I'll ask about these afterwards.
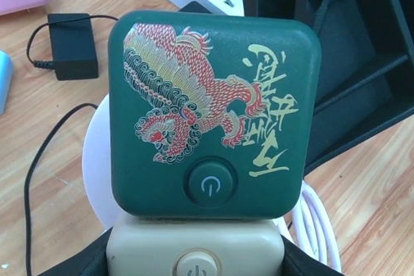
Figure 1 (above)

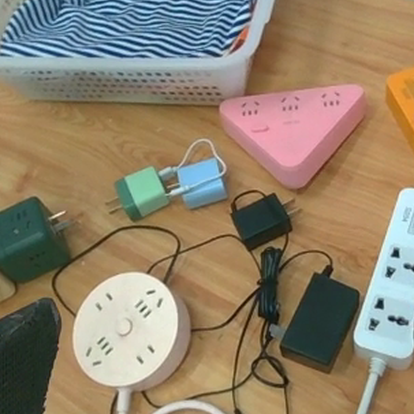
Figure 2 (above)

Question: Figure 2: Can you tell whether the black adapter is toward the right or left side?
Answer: Right

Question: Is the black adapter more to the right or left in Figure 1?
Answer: Left

